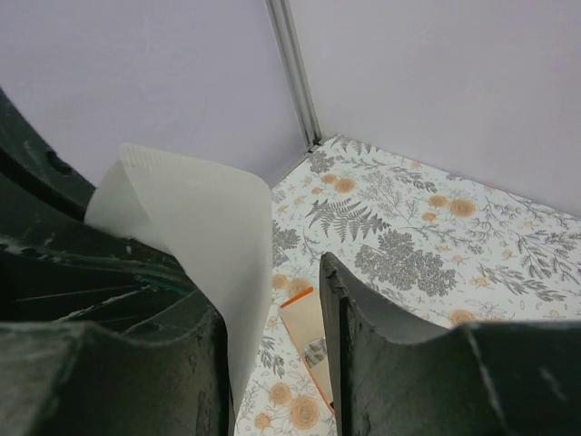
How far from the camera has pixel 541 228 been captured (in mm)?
531

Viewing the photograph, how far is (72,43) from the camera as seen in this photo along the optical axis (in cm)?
46.8

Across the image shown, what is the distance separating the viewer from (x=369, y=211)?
2.106ft

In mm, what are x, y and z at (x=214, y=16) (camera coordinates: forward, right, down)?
(587, -124, -337)

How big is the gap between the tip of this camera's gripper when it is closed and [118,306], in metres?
0.065

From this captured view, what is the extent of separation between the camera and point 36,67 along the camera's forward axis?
45.3 centimetres

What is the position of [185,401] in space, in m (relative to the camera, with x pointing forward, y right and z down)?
(0.062, -0.018, 0.032)

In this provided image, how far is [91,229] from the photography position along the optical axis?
108mm

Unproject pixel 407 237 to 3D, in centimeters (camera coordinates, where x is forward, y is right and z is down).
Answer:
(58.3, 19.4, 3.0)

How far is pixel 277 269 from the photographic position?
0.610m

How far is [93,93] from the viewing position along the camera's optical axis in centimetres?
51.0

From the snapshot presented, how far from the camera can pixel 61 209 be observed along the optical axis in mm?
104

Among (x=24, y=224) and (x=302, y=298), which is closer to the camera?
(x=24, y=224)

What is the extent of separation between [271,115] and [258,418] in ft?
1.859

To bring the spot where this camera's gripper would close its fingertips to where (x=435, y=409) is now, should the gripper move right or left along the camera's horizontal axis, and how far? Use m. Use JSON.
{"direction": "right", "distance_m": 0.021}

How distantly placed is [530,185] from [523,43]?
0.740ft

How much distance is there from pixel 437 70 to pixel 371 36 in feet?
0.399

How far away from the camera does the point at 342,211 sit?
659 millimetres

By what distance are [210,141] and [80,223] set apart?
601 mm

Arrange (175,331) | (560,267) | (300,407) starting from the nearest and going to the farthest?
(175,331)
(300,407)
(560,267)

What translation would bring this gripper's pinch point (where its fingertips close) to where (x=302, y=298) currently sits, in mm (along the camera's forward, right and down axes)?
(258, 18, 73)

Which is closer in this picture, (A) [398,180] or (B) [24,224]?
(B) [24,224]

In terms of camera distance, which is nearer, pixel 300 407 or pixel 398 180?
pixel 300 407

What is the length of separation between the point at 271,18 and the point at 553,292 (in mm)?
637

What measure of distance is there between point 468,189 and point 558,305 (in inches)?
9.15

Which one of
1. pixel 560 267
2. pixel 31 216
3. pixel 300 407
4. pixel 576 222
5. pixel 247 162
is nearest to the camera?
pixel 31 216

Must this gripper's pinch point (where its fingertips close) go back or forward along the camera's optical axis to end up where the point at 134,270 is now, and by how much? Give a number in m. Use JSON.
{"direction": "back", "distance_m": 0.033}
